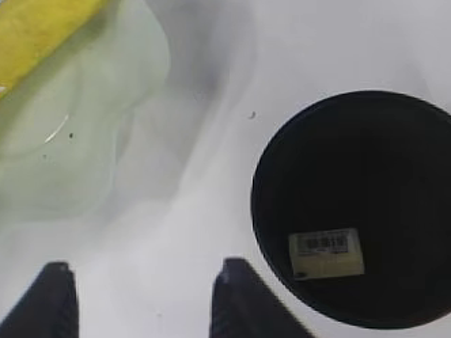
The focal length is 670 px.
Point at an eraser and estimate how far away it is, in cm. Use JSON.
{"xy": [329, 253], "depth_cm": 30.8}
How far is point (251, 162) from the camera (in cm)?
35.1
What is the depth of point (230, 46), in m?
0.370
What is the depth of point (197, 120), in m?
0.365
